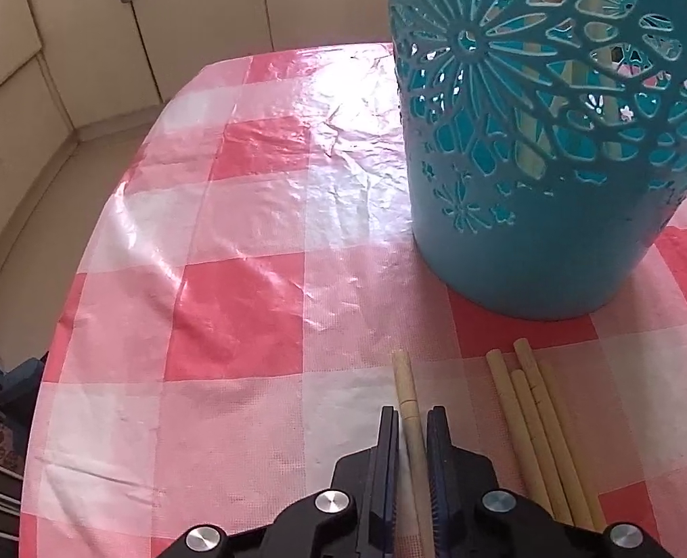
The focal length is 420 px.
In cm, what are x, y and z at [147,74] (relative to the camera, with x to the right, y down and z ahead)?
(-58.6, -59.6, 101.6)

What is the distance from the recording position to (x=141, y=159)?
23.3 cm

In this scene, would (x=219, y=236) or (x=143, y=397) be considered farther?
(x=219, y=236)

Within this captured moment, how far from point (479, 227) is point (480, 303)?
0.038 m

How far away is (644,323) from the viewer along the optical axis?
13.4 centimetres

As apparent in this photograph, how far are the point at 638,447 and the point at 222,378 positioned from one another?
148 mm

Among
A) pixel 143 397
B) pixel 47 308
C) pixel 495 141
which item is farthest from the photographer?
pixel 47 308

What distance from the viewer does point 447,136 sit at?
104 millimetres

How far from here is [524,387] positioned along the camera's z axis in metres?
0.126

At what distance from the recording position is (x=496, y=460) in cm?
11.3

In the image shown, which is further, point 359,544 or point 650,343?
point 650,343

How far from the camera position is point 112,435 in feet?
0.425

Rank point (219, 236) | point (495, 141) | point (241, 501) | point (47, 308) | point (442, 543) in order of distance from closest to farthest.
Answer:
point (442, 543) < point (495, 141) < point (241, 501) < point (219, 236) < point (47, 308)

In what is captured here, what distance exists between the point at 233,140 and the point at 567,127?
19.8 cm

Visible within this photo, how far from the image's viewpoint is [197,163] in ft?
0.729

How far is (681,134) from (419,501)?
122mm

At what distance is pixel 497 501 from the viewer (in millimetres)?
70

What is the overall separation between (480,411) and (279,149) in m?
0.169

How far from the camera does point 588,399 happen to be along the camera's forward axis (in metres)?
0.120

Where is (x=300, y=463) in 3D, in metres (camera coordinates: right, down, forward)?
(-0.015, 0.057, 0.120)

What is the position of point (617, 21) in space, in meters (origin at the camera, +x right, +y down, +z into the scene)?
(0.046, -0.048, 0.052)

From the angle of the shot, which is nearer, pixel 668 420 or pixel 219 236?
pixel 668 420

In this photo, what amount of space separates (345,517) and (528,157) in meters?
0.090
